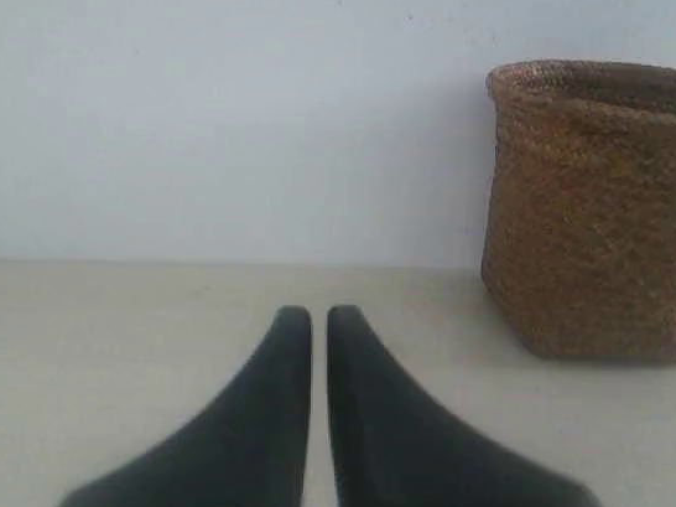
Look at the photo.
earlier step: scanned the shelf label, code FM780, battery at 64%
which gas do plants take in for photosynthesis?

carbon dioxide

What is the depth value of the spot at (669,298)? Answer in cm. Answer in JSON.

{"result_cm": 51.1}

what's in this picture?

a robot's dark gripper fingers reach over a pale, mostly bare surface, with a brown woven basket on the right against a white wall.

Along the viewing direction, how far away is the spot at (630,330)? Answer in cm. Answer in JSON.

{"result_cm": 52.8}

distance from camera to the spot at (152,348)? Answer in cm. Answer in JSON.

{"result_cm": 54.4}

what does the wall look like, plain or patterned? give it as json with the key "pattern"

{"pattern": "plain"}

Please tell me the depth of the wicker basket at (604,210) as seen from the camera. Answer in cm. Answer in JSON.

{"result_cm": 48.0}

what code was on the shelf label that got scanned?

the shelf label's code was FM780.

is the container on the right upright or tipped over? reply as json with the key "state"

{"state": "upright"}

